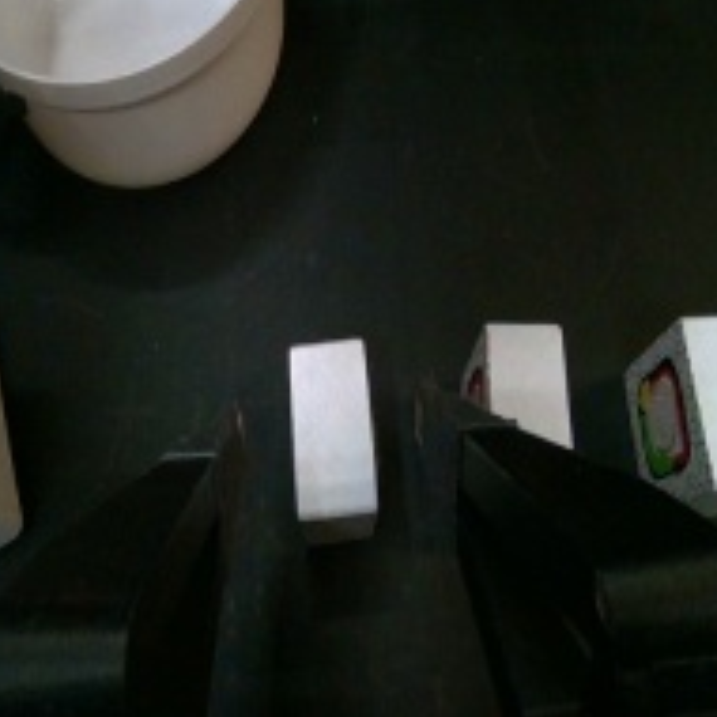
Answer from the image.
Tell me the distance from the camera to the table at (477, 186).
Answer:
roughly 8.1 inches
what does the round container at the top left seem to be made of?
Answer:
it looks like it's made of smooth, pale plastic.
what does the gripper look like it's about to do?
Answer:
pick up a block
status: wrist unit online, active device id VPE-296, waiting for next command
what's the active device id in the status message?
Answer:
VPE-296
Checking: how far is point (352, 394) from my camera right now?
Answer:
roughly 5.9 inches
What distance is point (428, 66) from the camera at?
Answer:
roughly 8.6 inches
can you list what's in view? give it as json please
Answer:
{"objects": ["white block between the gripper fingers", "two white blocks with patterned sides", "white round container", "pale object at the left edge", "black gripper fingers", "dark surface"]}
